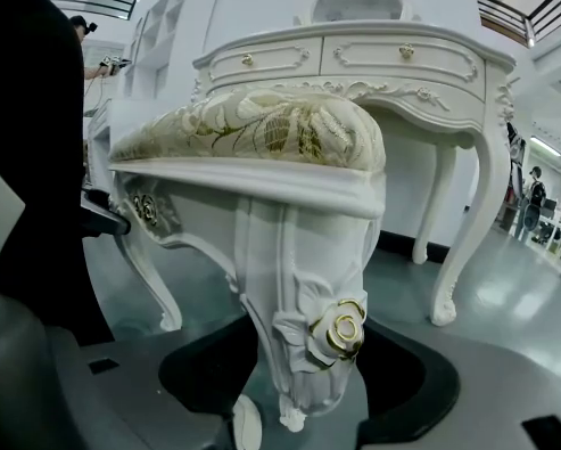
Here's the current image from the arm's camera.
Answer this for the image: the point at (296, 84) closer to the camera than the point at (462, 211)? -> yes
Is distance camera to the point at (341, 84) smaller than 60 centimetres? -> yes
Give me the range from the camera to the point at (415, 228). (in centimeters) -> 63.6 centimetres
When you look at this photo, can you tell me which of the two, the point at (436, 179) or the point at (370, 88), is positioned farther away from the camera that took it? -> the point at (436, 179)
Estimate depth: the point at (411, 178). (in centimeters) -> 58.3 centimetres
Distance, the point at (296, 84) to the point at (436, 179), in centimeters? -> 58.2 centimetres
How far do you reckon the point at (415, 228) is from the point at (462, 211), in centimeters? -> 24.3 centimetres
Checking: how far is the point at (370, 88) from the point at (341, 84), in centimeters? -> 6.6 centimetres
